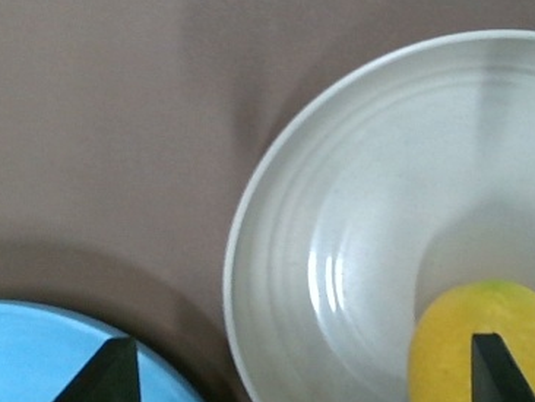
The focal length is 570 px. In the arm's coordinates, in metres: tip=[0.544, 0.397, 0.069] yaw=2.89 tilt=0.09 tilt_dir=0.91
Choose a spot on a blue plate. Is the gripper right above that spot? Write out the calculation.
Blue plate: pixel (0, 339)
Spot straight below the gripper: (320, 263)
Offset right in the picture ≈ -0.121 m
Offset up in the picture ≈ -0.025 m
Picture right, in the arm's axes = (cos(yaw), sin(yaw)) = (cos(2.89), sin(2.89)) = (-0.969, 0.249)
Picture up, in the arm's axes = (-sin(yaw), cos(yaw)) = (-0.249, -0.969)
Move = offset right × picture right + offset up × picture up = -0.121 × (-0.969, 0.249) + (-0.025) × (-0.249, -0.969) = (0.123, -0.006) m
Target = tip + move = (0.544, 0.397) + (0.123, -0.006) = (0.667, 0.391) m
Distance to move = √(0.123² + (-0.006)²) = 0.123 m
Lined up (within 0.02 m)? 0.123 ≥ 0.02, so no
